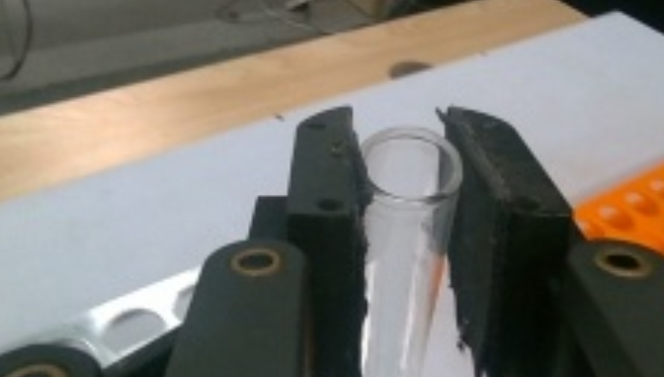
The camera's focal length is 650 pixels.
Camera-to-pixel (487, 354) range, in inches? No need to be exact. Reply in plain English.
Answer:
3in or so.
distance camera pixel (137, 135)
Measure in inches. No need to be exact. Reply in plain English.
Answer:
The depth is 17in.
How far is pixel (582, 111) from me, looking through this camera, in inches? No need to be exact. Reply in plain English.
Answer:
Somewhere near 19in.
Under 100in from the camera, pixel (363, 13)?
Answer:
Yes.
Would you say pixel (96, 22) or pixel (540, 224) is farther from the camera? Reply in plain English.
Answer:
Pixel (96, 22) sits farther back.
Is the separation between pixel (223, 325) and the camera under 1.2in?
Answer:
No.
I'd like to know the distance between pixel (137, 135) and pixel (582, 111). Measure in inches. No need to be exact. Reply in plain English.
Answer:
It comes to 13in.
